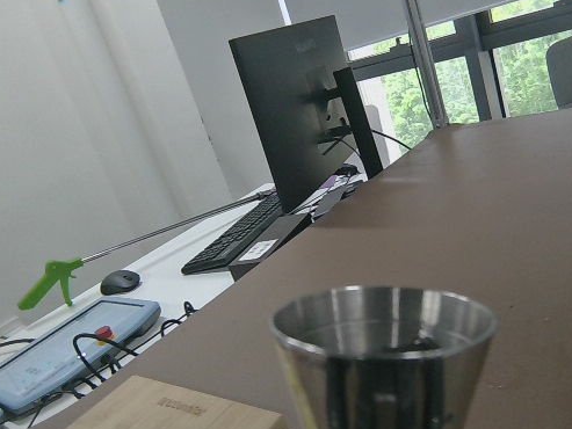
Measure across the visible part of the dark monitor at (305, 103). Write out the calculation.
Physical span ≈ 31.0 cm
Edges: (281, 28), (328, 175)
Span in the image = sqrt((328 - 281)^2 + (175 - 28)^2) = 154 px
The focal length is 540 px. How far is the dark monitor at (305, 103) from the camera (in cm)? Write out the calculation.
Distance = focal length * physical span / span in the image = 540 * 31.0 / 154 = 108.7 cm
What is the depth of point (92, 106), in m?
2.585
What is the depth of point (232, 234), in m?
1.341
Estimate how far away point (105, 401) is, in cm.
58.5
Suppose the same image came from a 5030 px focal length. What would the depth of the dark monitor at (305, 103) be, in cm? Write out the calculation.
Distance = focal length * physical span / span in the image = 5030 * 31.0 / 154 = 1012.5 cm
